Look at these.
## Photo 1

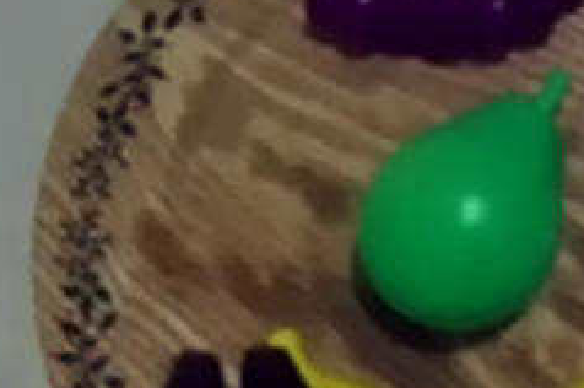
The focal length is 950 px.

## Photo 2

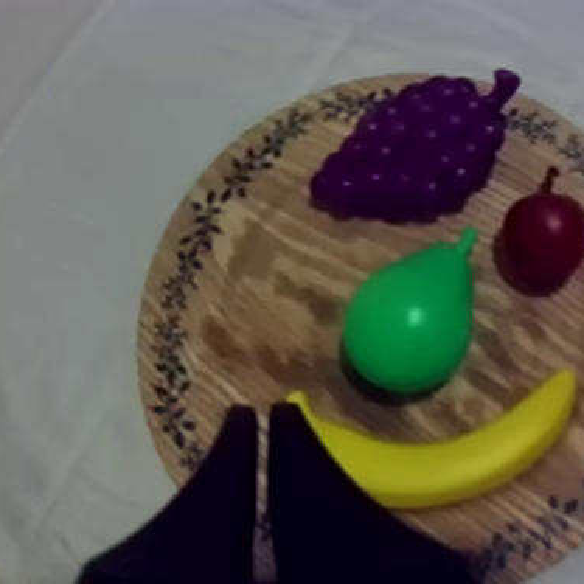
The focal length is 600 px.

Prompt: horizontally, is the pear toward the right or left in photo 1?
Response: right

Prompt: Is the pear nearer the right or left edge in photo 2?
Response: right

